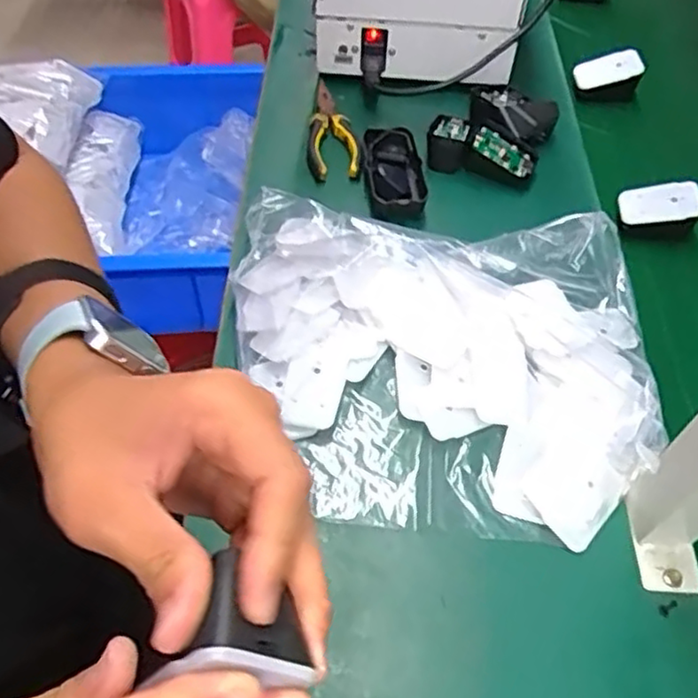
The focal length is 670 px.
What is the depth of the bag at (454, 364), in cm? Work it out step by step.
Edge pixels: (239, 369), (650, 369)
True size parallel to the image plane ≈ 31.7 cm
Size in pixels = 650 - 239 = 411 px
Depth = focal length * true size / size in pixels = 670 * 31.7 / 411 = 51.7 cm
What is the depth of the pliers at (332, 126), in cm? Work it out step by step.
Edge pixels: (320, 78), (320, 183)
True size parallel to the image plane ≈ 10.9 cm
Size in pixels = 183 - 78 = 105 px
Depth = focal length * true size / size in pixels = 670 * 10.9 / 105 = 69.6 cm
